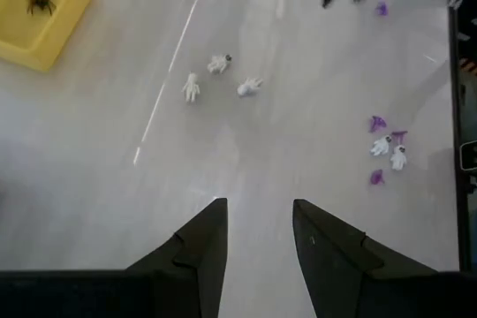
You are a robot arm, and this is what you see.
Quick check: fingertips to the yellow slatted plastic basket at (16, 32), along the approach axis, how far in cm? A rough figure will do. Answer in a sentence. Moving straight along its axis, the tool tip reaches the level of the yellow slatted plastic basket at (16, 32) after 23 cm.
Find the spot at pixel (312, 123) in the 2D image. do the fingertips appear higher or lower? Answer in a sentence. In the 2D image, the fingertips appear lower than the spot at pixel (312, 123).
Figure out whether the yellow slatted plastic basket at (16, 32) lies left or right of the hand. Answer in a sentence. Horizontally, the yellow slatted plastic basket at (16, 32) is offset from the gripper to the left.
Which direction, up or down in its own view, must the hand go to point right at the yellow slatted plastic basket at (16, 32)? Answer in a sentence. Pointing the TCP at the yellow slatted plastic basket at (16, 32) means moving it in the image up.
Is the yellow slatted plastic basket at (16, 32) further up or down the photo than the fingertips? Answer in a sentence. In the photo, the yellow slatted plastic basket at (16, 32) appears further up.
